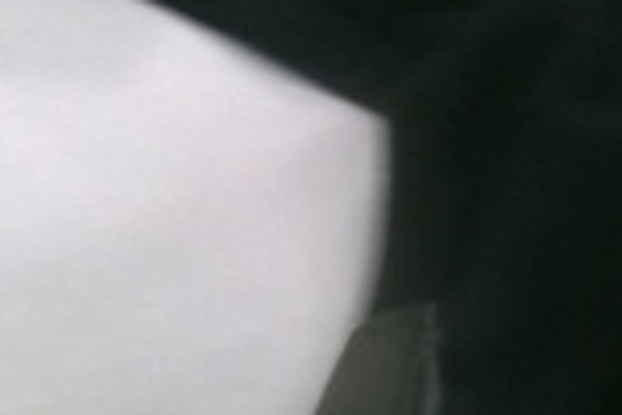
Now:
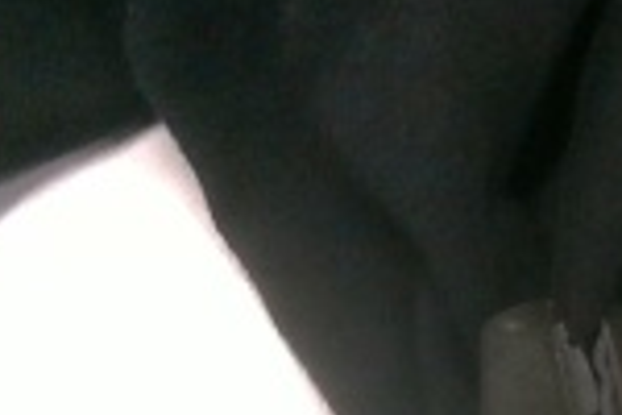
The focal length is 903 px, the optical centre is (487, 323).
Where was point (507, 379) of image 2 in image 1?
on the gripper
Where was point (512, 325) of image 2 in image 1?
moved
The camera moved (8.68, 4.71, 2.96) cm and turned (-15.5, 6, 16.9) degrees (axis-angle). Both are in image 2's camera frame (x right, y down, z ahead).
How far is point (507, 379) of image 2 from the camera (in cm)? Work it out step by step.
Match in image 1: it moves with the camera, so can't triangulate
Depth ≈ 9.0 cm
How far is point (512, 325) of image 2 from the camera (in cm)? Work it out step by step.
Match in image 1: it moved, so can't triangulate
Depth ≈ 10.4 cm
